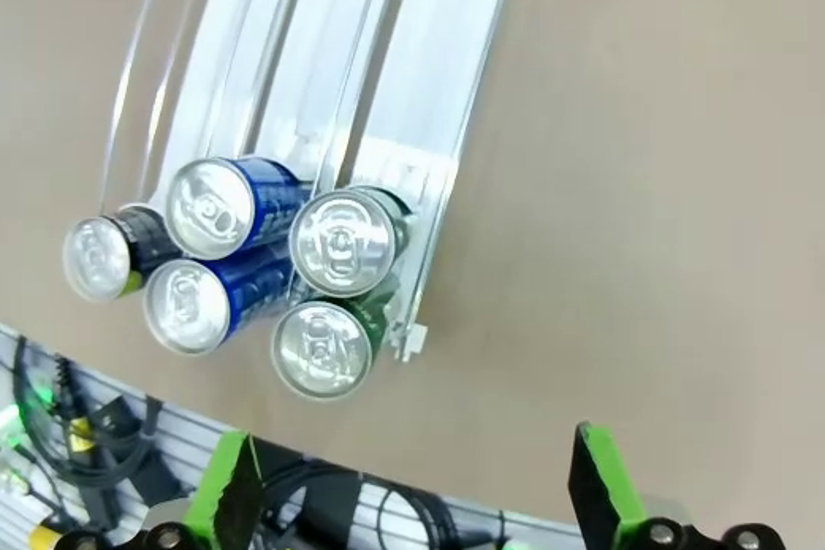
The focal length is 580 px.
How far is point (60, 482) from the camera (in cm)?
60.3
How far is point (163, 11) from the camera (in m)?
0.402
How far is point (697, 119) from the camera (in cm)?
38.4
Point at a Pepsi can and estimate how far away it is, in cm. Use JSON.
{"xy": [228, 205], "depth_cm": 27.5}
